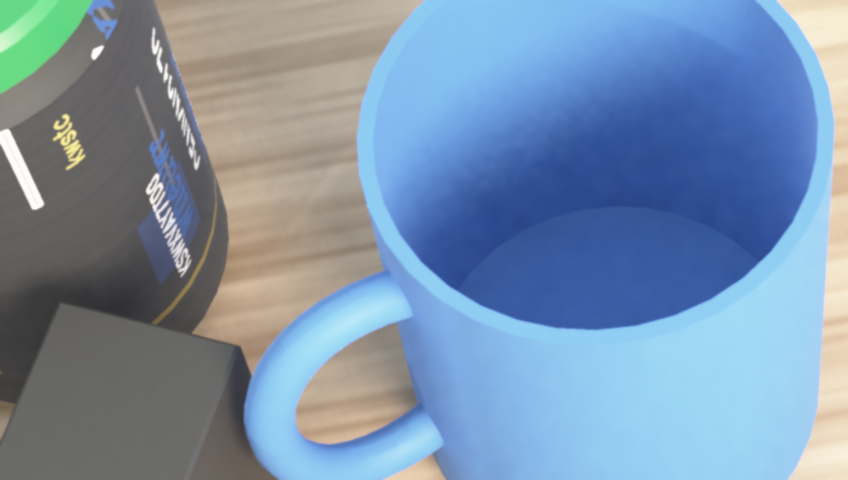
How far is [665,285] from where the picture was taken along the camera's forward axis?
593mm

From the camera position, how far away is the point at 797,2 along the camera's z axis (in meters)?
0.63

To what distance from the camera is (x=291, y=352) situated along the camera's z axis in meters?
0.50

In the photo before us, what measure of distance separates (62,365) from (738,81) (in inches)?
5.72

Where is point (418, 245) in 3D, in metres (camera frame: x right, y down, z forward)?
(-0.001, 0.001, 0.558)

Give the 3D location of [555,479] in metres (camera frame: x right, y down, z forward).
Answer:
(0.026, 0.047, 0.530)

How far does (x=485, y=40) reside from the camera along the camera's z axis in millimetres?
531

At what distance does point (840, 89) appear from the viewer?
616mm

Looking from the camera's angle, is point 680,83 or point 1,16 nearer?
point 1,16

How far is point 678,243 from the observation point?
23.51 inches

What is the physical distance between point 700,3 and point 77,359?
0.458 ft

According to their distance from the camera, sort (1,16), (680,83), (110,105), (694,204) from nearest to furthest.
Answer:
(1,16)
(110,105)
(680,83)
(694,204)

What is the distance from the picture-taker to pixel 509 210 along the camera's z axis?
0.59 m

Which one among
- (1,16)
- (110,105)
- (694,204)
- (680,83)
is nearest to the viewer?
(1,16)

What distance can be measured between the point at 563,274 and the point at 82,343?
123 millimetres

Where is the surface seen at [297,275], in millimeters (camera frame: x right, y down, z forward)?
(-29, 8, 608)

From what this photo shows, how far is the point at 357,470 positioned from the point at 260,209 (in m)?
0.09

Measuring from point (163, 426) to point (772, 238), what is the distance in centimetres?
14.4

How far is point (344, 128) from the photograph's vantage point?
2.051 feet

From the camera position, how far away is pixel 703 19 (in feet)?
1.72

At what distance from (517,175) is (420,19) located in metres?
0.08

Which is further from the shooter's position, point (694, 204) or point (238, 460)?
point (694, 204)
